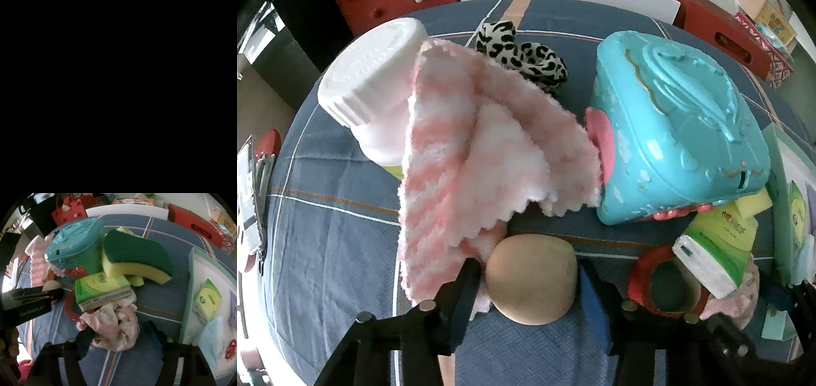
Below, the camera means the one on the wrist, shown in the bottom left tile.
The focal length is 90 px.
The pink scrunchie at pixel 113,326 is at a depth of 10cm.
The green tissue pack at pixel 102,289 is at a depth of 10cm.
